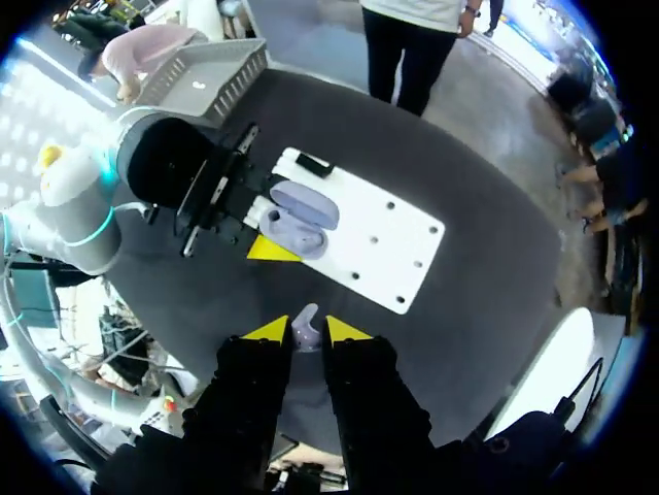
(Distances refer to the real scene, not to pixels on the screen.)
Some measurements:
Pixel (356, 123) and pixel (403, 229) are 204 millimeters apart.
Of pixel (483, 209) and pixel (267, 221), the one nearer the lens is pixel (267, 221).
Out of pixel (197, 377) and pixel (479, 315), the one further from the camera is pixel (197, 377).
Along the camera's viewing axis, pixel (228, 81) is 309 millimeters out.
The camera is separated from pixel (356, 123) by 345 millimeters.
